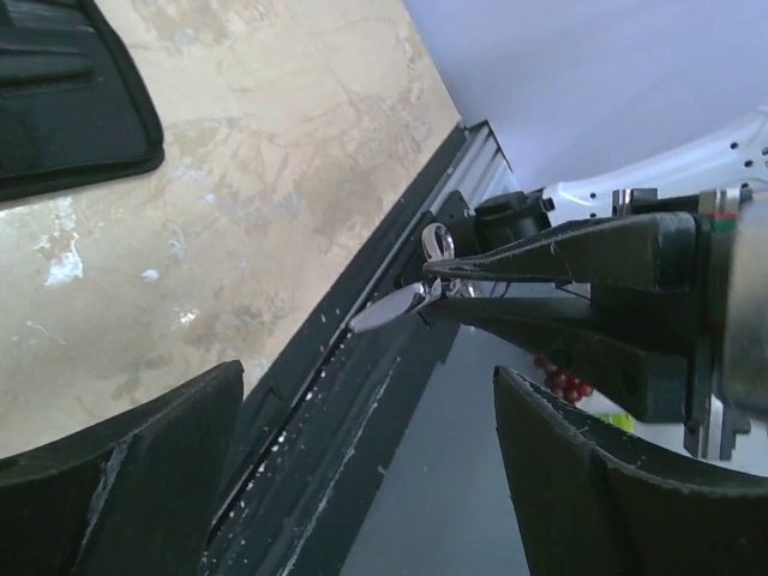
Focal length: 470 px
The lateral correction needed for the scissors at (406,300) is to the right.
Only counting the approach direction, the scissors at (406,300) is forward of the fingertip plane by 2.2 inches.
